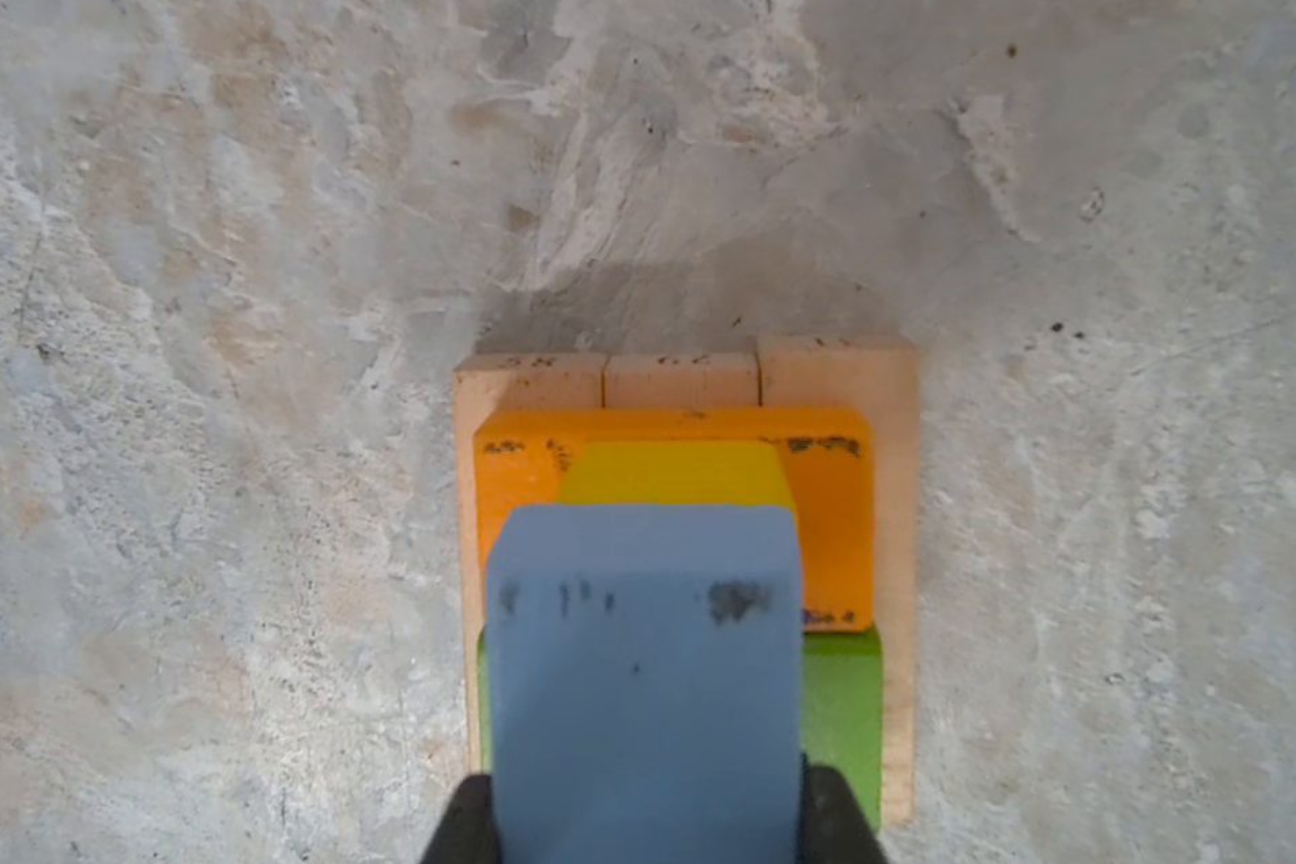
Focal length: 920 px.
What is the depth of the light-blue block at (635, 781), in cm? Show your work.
True span ≈ 2.8 cm
Edges: (494, 781), (801, 781)
Span in pixels = 801 − 494 = 307 px
Depth = focal length × true span / span in pixels = 920 × 2.8 / 307 = 8.4 cm
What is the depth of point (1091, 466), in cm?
15.8
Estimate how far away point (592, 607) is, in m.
0.084
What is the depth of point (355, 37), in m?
0.156
